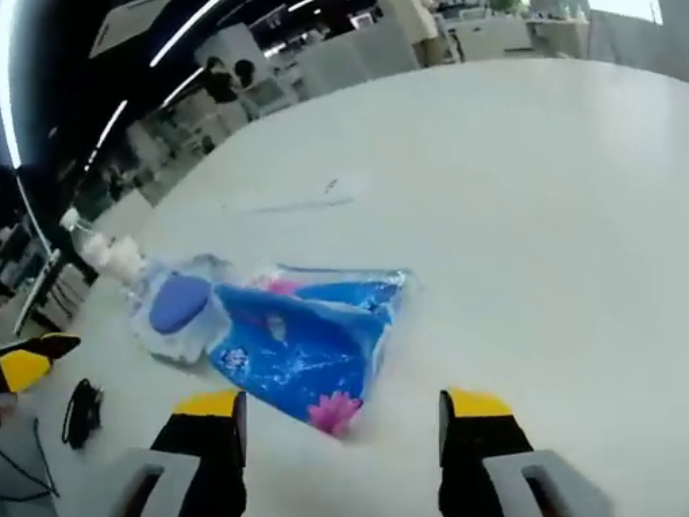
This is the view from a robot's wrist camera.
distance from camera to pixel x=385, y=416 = 133 mm
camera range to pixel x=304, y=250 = 261 mm
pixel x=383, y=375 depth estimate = 151 mm
